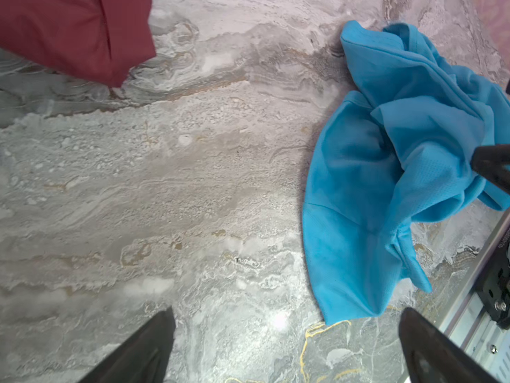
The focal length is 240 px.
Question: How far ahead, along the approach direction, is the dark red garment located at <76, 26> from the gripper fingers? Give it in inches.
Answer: 4 in

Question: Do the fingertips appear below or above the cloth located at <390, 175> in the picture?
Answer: below

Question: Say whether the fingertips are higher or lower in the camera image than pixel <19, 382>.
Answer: higher

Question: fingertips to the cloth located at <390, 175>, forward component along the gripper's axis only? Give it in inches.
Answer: 7 in

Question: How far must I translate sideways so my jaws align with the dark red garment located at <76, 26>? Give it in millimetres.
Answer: left 123 mm

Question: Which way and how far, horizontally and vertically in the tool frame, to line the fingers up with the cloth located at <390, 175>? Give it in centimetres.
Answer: right 12 cm; down 2 cm

